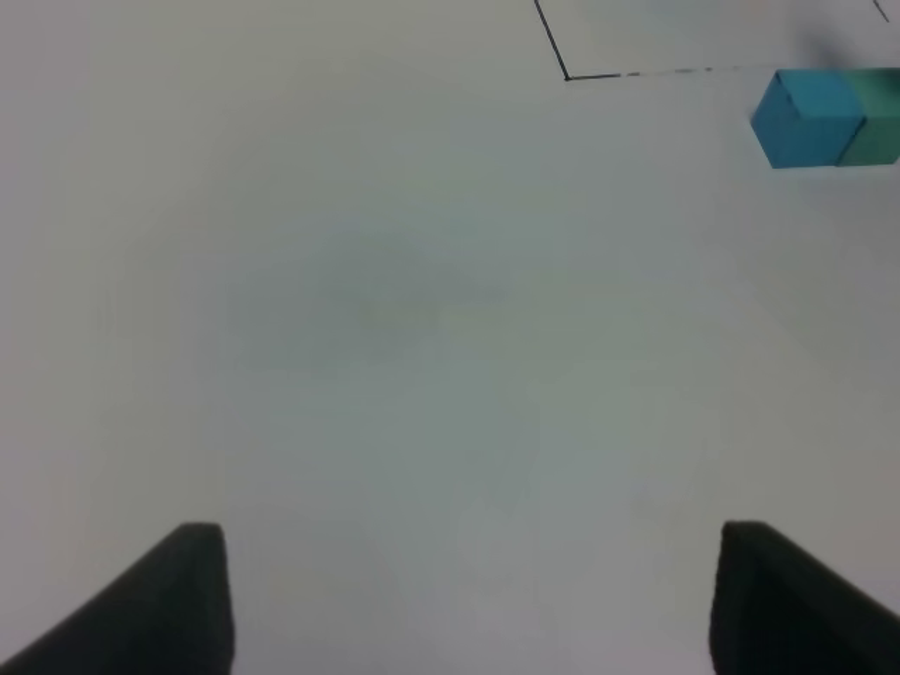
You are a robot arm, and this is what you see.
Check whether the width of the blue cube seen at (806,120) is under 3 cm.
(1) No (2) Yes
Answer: (1)
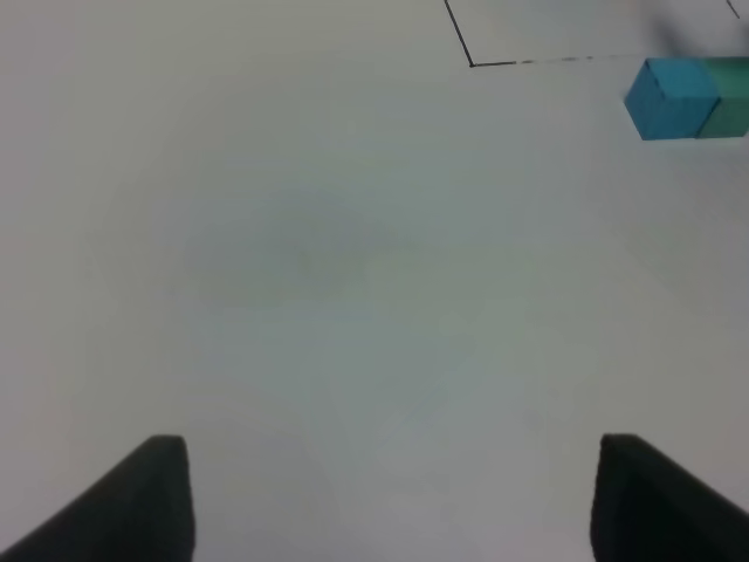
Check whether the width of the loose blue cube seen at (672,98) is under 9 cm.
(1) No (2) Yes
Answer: (2)
